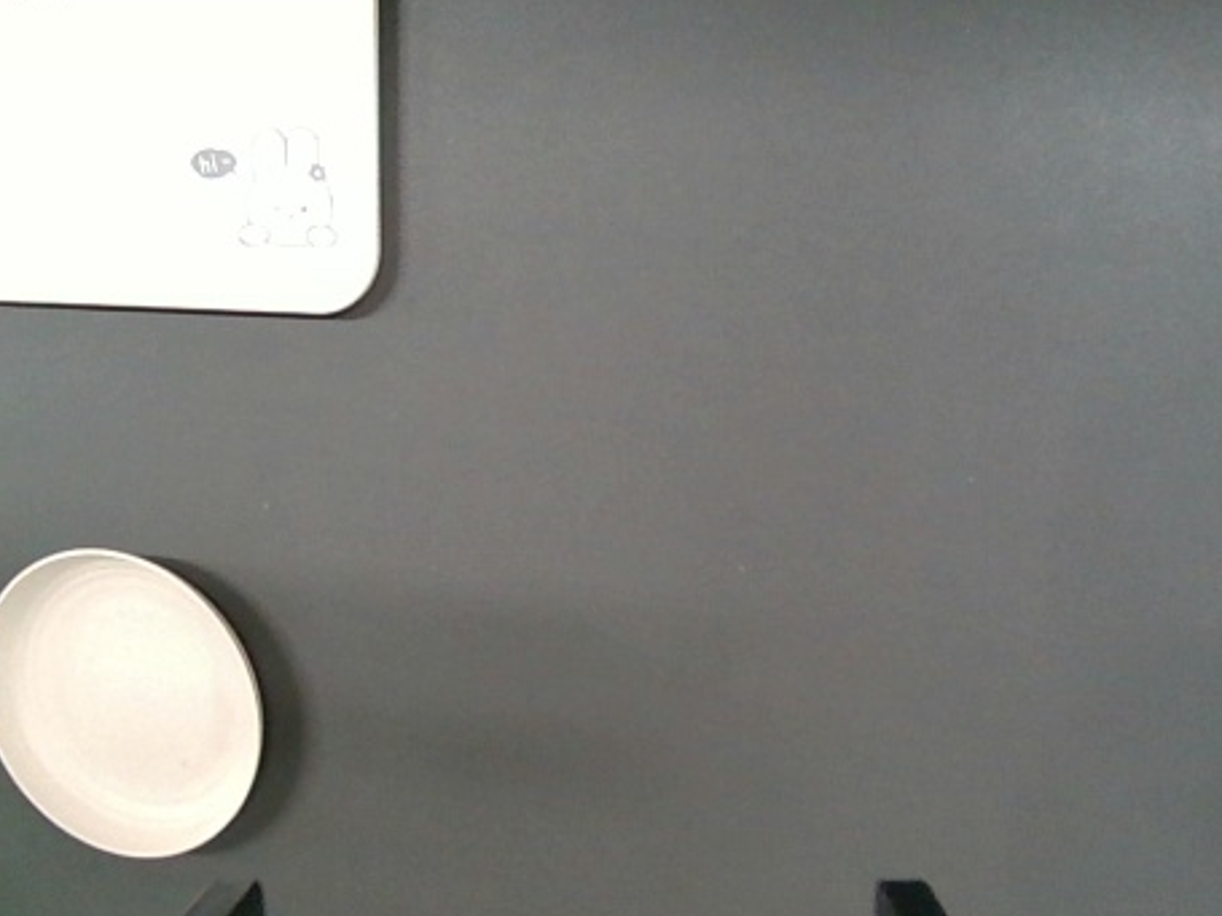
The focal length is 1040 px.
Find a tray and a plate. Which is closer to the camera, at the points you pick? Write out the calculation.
Tray: pixel (132, 89), depth ≈ 57.4 cm
Plate: pixel (119, 697), depth ≈ 65.5 cm
Depths: 57.4 < 65.5
Answer: tray
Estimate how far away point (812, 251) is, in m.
0.517
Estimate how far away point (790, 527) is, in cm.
54.8
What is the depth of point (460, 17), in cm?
53.1
